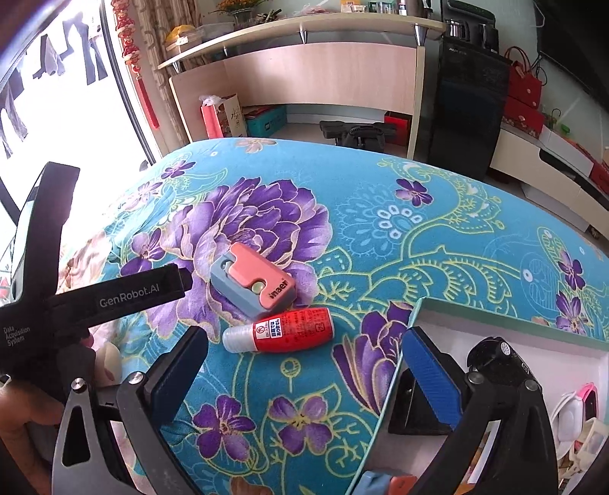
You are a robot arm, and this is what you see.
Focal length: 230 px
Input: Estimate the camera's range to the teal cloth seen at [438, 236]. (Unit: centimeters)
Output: I'd say 19.5 cm.
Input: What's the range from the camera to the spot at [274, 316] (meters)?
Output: Estimated at 0.157 m.
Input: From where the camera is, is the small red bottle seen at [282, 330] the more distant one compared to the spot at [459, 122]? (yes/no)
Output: no
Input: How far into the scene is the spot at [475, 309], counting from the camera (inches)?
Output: Looks like 4.9 in.
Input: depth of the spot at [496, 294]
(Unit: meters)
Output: 0.153 m or so.
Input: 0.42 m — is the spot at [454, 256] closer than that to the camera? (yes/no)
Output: yes
